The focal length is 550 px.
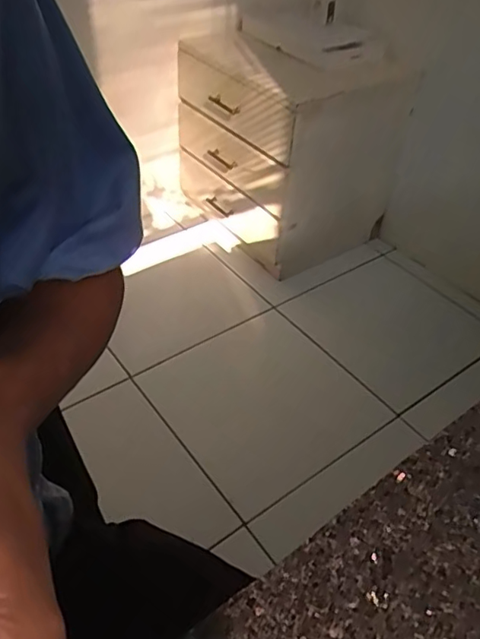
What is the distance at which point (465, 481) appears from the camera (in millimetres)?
170

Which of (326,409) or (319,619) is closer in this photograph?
(319,619)

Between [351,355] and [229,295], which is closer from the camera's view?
[351,355]

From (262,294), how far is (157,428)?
1.670ft

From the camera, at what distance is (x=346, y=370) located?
125.3 centimetres

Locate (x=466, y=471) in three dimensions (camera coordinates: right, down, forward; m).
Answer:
(0.070, 0.047, 0.172)

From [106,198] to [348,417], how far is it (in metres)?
1.015

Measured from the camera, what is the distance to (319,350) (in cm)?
130.6

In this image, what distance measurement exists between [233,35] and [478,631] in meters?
1.599

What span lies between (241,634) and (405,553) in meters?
0.050

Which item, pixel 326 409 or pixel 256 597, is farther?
pixel 326 409

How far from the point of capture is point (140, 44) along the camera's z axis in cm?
146.4

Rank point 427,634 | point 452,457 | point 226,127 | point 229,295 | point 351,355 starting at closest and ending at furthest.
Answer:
point 427,634 → point 452,457 → point 351,355 → point 226,127 → point 229,295

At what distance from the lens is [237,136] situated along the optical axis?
4.504ft

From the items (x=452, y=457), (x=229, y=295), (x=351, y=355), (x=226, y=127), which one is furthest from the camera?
(x=229, y=295)

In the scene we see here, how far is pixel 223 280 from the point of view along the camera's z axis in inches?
61.64

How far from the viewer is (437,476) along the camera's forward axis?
170 mm

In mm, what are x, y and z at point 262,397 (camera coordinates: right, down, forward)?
(59, 200, 1419)

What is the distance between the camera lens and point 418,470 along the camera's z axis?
17.1 cm

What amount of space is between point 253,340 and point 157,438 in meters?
0.461

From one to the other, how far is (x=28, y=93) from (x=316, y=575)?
0.752 feet

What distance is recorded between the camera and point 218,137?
1.448 metres

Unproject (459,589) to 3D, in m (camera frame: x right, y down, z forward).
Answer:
(0.058, 0.071, 0.146)
